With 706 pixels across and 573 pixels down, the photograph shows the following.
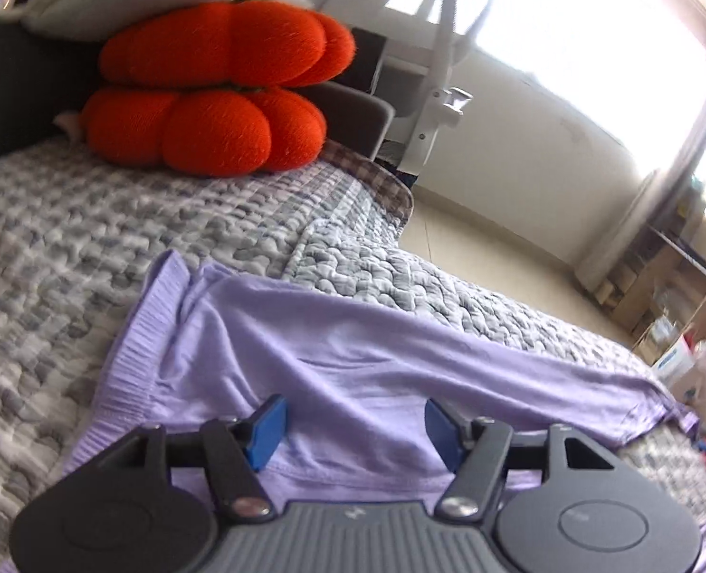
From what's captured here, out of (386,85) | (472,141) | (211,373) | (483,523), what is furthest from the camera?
(472,141)

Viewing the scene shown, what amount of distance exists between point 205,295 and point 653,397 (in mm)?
477

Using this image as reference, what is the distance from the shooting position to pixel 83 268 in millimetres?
196

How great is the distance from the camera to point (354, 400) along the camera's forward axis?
0.555 ft

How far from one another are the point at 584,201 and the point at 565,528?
2.530 metres

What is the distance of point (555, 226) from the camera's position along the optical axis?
209.5 cm

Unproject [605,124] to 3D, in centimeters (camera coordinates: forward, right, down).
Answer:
(172.5, 164.8, -112.0)

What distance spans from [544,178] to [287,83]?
2.056 metres

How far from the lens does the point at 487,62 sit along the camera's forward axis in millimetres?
1700

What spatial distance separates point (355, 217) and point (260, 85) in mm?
222

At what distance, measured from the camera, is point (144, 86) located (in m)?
0.325

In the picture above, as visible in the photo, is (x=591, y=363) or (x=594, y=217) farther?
(x=594, y=217)

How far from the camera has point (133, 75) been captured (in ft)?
1.003

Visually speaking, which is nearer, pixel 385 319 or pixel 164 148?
pixel 385 319

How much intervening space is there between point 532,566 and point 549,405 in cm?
22.6

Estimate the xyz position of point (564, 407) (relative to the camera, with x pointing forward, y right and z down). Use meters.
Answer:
(0.231, 0.166, 0.091)

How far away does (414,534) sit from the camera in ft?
0.159

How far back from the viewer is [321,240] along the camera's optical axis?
300mm

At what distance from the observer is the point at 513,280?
167.4 cm

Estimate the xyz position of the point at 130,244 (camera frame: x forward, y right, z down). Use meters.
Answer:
(0.232, -0.169, -0.036)

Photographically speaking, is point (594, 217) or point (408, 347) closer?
point (408, 347)

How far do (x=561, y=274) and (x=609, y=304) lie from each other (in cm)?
41.5

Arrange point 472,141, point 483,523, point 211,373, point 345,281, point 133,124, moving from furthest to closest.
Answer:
point 472,141
point 133,124
point 345,281
point 211,373
point 483,523
